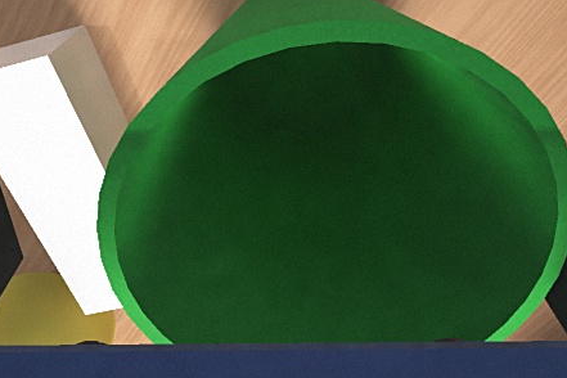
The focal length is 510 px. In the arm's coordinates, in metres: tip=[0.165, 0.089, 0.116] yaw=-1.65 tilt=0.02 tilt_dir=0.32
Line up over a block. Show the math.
Block: pixel (50, 144)
Spot straight below the gripper: (270, 73)
Offset right in the picture: about -0.066 m
Offset up in the picture: about -0.012 m
Picture right, in the arm's axes = (cos(yaw), sin(yaw)) = (cos(-1.65), sin(-1.65)) = (-0.079, -0.997)
Picture up, in the arm's axes = (-sin(yaw), cos(yaw)) = (0.997, -0.079)
Move = offset right * picture right + offset up * picture up = -0.066 * (-0.079, -0.997) + (-0.012) * (0.997, -0.079) = (-0.007, 0.067) m
New position = tip + move = (0.165, 0.089) + (-0.007, 0.067) = (0.158, 0.156) m
Distance to move = sqrt((-0.007)^2 + 0.067^2) = 0.067 m
Already lined up (within 0.02 m)? 0.067 >= 0.02, so no
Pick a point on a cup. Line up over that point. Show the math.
Cup: pixel (336, 184)
Spot straight below the gripper: (270, 73)
Offset right in the picture: about 0.021 m
Offset up in the picture: about -0.025 m
Picture right, in the arm's axes = (cos(yaw), sin(yaw)) = (cos(-1.65), sin(-1.65)) = (-0.079, -0.997)
Picture up, in the arm's axes = (-sin(yaw), cos(yaw)) = (0.997, -0.079)
Move = offset right * picture right + offset up * picture up = 0.021 * (-0.079, -0.997) + (-0.025) * (0.997, -0.079) = (-0.027, -0.019) m
New position = tip + move = (0.165, 0.089) + (-0.027, -0.019) = (0.138, 0.070) m
Distance to move = sqrt((-0.027)^2 + (-0.019)^2) = 0.033 m
Already lined up (within 0.02 m)? 0.033 >= 0.02, so no
